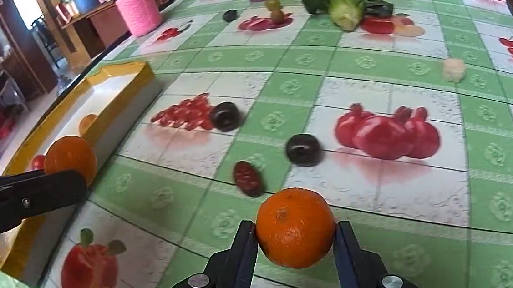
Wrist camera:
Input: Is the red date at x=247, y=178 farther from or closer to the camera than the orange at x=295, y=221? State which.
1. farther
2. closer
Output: 1
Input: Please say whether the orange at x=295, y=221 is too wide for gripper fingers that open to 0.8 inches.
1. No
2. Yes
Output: 2
